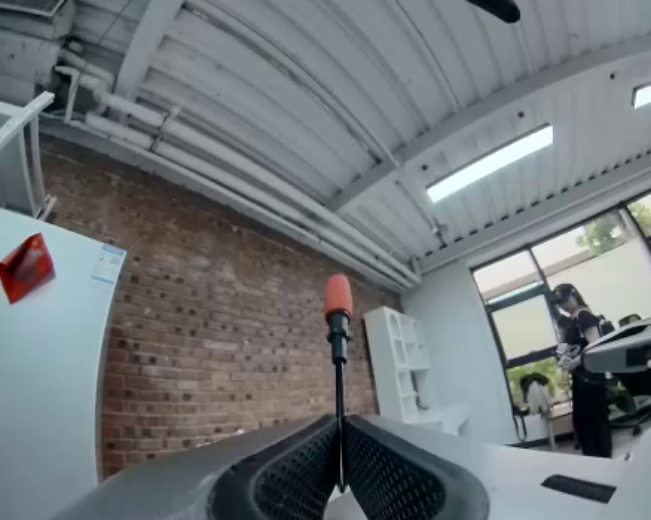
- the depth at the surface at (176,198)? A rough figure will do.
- 142 cm
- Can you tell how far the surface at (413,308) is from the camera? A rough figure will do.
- 315 cm
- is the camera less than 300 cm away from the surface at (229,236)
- Yes
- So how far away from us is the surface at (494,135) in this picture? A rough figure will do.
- 168 cm
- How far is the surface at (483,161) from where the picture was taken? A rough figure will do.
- 150 cm
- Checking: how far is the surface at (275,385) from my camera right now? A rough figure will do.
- 129 cm
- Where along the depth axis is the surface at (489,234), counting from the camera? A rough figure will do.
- 271 cm
